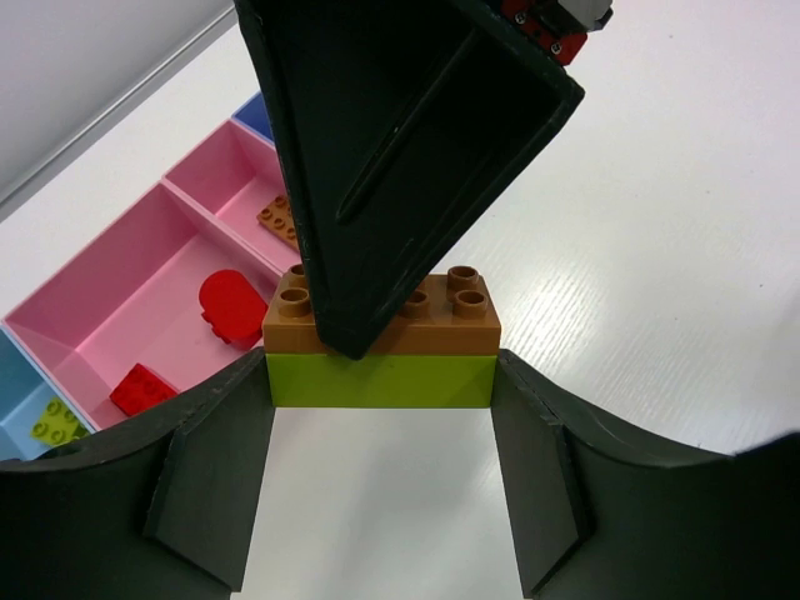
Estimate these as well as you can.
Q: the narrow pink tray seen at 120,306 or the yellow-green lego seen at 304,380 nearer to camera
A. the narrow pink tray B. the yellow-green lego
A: B
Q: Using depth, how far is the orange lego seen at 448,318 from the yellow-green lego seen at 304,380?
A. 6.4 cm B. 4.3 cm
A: B
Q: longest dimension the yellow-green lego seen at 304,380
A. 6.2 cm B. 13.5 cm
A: A
